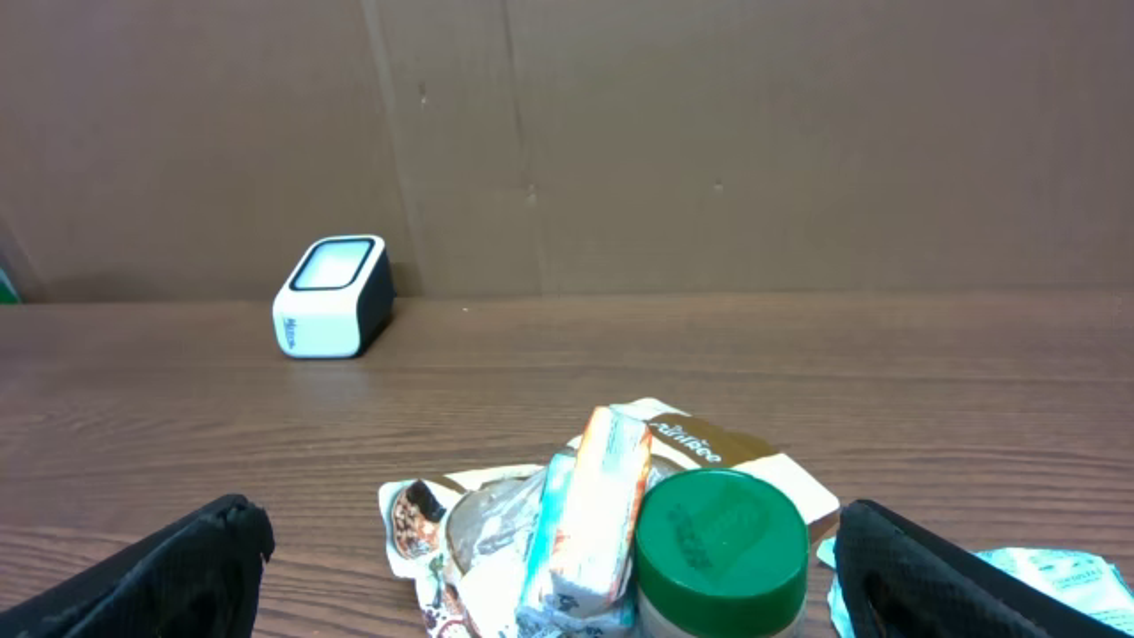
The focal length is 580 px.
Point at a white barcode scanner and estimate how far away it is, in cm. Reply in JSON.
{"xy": [332, 303], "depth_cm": 54.5}
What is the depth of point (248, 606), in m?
0.091
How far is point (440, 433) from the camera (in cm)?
43.6
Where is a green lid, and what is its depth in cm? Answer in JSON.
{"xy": [722, 546], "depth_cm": 21.0}
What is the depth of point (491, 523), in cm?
29.8
